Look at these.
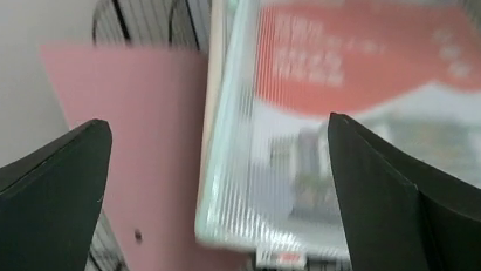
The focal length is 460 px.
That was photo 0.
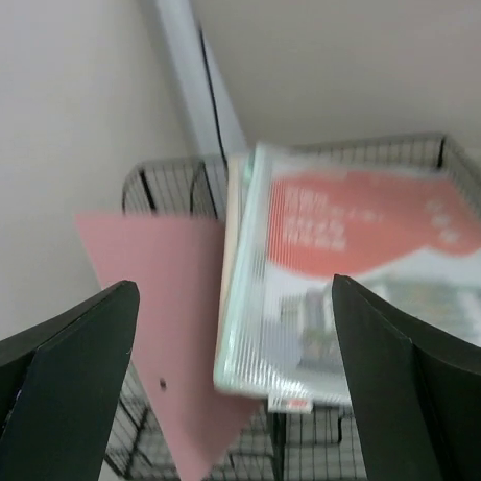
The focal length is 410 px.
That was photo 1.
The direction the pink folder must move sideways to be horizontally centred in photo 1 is right.
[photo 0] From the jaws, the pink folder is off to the left as seen in the photo.
